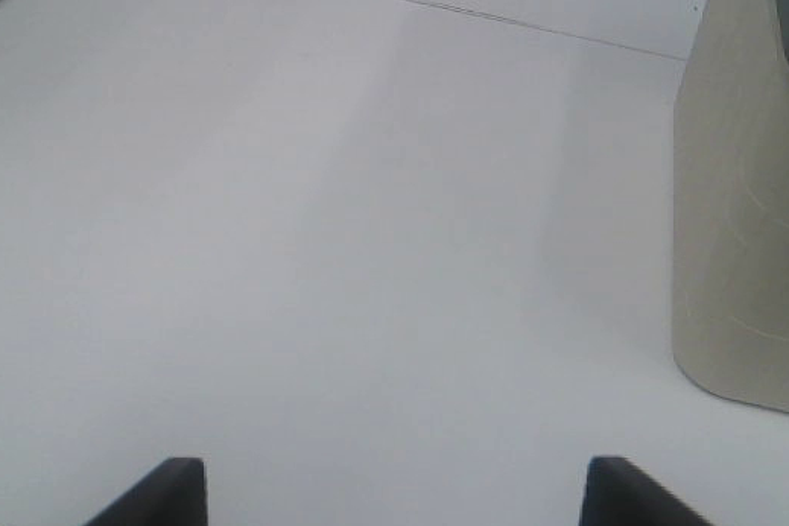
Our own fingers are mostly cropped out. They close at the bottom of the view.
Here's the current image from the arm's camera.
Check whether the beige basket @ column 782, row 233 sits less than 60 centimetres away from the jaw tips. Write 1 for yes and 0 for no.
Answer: 1
